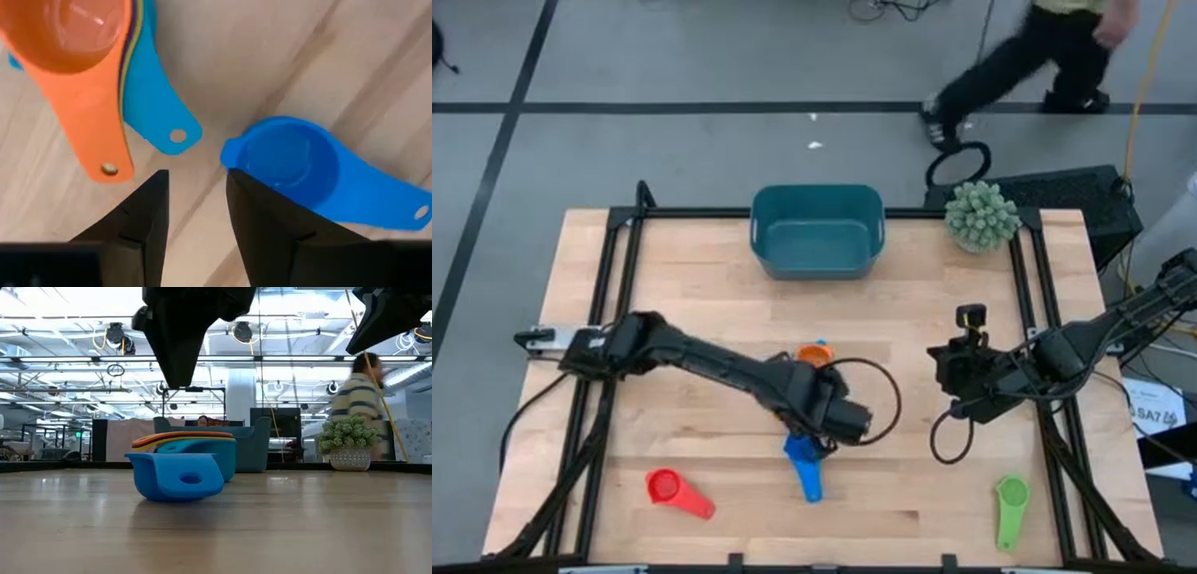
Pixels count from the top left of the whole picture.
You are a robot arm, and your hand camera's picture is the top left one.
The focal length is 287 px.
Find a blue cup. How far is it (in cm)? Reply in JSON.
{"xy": [291, 158], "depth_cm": 18.7}
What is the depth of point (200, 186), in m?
0.218
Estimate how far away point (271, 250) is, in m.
0.070
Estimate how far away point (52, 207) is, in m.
0.244
